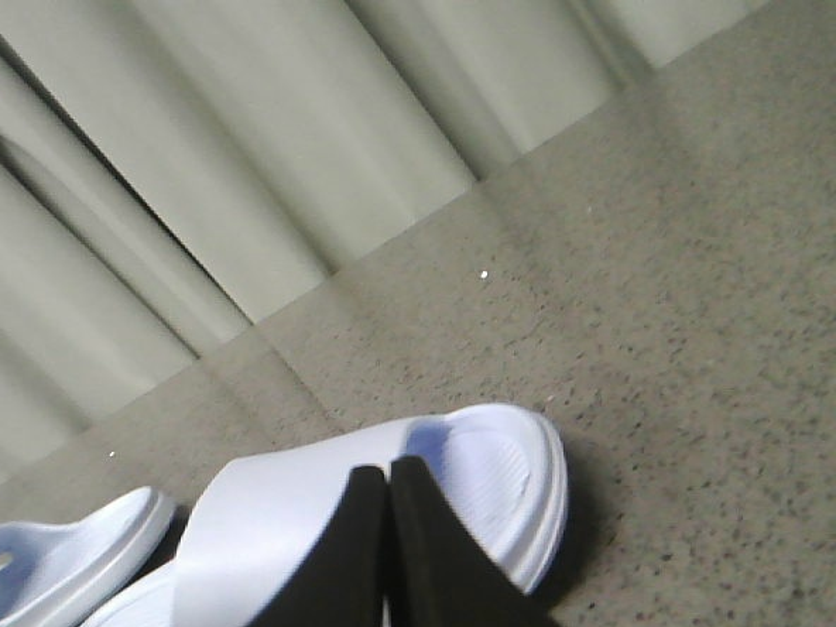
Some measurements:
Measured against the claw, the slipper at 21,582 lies left.
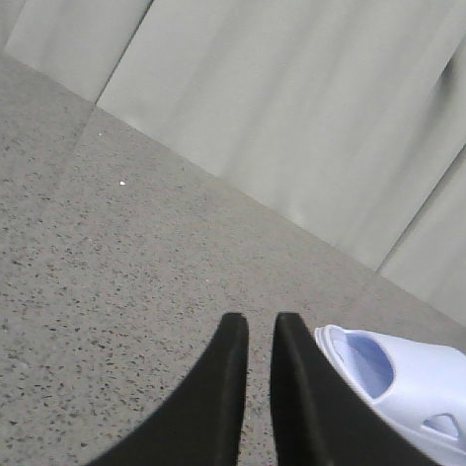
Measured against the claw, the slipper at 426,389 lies right.
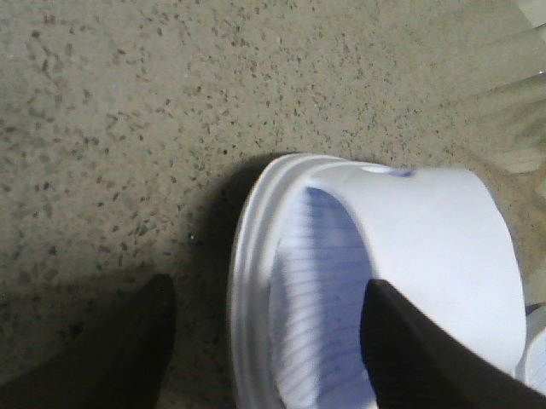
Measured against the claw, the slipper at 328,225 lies right.
